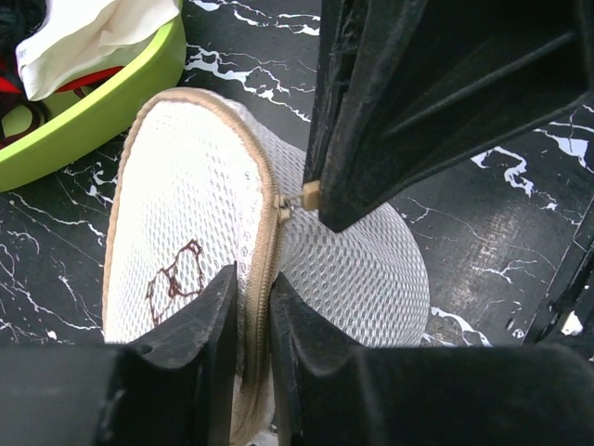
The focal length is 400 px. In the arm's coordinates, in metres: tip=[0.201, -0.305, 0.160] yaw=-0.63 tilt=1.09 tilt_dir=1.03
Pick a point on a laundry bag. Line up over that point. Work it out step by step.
Laundry bag: at (203, 217)
Where the gripper would land: (293, 293)
Offset right in the picture ~ -0.017 m
Offset up in the picture ~ 0.022 m
Picture right, in the arm's axes = (cos(yaw), sin(yaw)) = (cos(-0.63), sin(-0.63)) = (0.808, -0.589)
Picture up, in the arm's axes = (-sin(yaw), cos(yaw)) = (0.589, 0.808)
Move = offset right * picture right + offset up * picture up = -0.017 * (0.808, -0.589) + 0.022 * (0.589, 0.808) = (-0.001, 0.028) m
Goal = tip + move = (0.201, -0.305) + (-0.001, 0.028) = (0.200, -0.277) m
Length of the move = sqrt((-0.001)**2 + 0.028**2) = 0.028 m
Lined up before moving (within 0.02 m)? 0.028 >= 0.02, so no
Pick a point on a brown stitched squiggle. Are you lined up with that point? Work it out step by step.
Brown stitched squiggle: at (192, 250)
Where the gripper would land: (293, 293)
Offset right in the picture ~ -0.024 m
Offset up in the picture ~ 0.011 m
Picture right, in the arm's axes = (cos(yaw), sin(yaw)) = (cos(-0.63), sin(-0.63)) = (0.808, -0.589)
Picture up, in the arm's axes = (-sin(yaw), cos(yaw)) = (0.589, 0.808)
Move = offset right * picture right + offset up * picture up = -0.024 * (0.808, -0.589) + 0.011 * (0.589, 0.808) = (-0.013, 0.023) m
Goal = tip + move = (0.201, -0.305) + (-0.013, 0.023) = (0.188, -0.282) m
Length of the move = sqrt((-0.013)**2 + 0.023**2) = 0.026 m
Lined up (within 0.02 m)? 0.026 >= 0.02, so no
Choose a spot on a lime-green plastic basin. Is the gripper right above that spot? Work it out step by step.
Lime-green plastic basin: at (94, 118)
Where the gripper would land: (293, 293)
Offset right in the picture ~ -0.135 m
Offset up in the picture ~ 0.122 m
Picture right, in the arm's axes = (cos(yaw), sin(yaw)) = (cos(-0.63), sin(-0.63)) = (0.808, -0.589)
Picture up, in the arm's axes = (-sin(yaw), cos(yaw)) = (0.589, 0.808)
Move = offset right * picture right + offset up * picture up = -0.135 * (0.808, -0.589) + 0.122 * (0.589, 0.808) = (-0.037, 0.178) m
Goal = tip + move = (0.201, -0.305) + (-0.037, 0.178) = (0.164, -0.127) m
Length of the move = sqrt((-0.037)**2 + 0.178**2) = 0.182 m
Lined up (within 0.02 m)? 0.182 >= 0.02, so no
